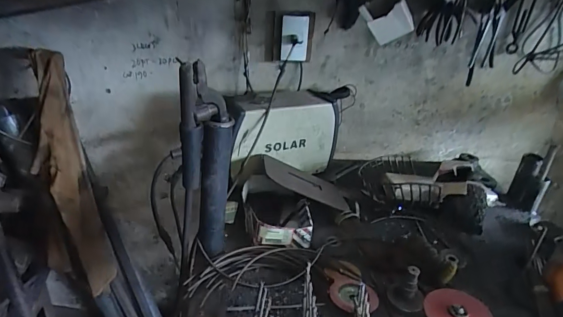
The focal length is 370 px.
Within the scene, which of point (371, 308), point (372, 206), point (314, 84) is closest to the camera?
point (371, 308)

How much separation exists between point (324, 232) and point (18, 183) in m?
0.869

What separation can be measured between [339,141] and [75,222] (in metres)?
0.816

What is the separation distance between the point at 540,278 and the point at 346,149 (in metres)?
0.674

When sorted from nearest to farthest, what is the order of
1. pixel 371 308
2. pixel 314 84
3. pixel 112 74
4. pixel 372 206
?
pixel 371 308 < pixel 372 206 < pixel 112 74 < pixel 314 84

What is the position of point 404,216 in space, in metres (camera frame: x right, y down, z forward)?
(0.309, 0.145, 0.933)

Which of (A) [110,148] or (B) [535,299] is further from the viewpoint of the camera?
(A) [110,148]

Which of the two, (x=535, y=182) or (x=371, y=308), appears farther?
(x=535, y=182)

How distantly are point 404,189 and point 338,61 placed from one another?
1.493 ft

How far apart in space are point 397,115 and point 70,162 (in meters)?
0.999

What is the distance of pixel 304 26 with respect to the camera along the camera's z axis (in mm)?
1051

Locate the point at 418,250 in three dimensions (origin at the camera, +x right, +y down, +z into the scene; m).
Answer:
(0.273, 0.183, 0.735)

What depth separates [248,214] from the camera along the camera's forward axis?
82.4 cm

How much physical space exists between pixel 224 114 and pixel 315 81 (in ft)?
2.052

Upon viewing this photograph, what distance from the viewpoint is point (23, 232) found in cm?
107.6

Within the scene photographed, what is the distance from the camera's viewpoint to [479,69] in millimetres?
1261

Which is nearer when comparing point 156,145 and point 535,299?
point 535,299

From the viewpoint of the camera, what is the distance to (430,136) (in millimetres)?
1314

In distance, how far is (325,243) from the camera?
804 millimetres

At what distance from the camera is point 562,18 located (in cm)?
126.6

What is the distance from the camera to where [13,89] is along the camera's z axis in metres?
1.078

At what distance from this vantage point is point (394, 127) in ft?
4.177

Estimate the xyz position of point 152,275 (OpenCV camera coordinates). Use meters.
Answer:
(-0.485, 0.441, 1.382)
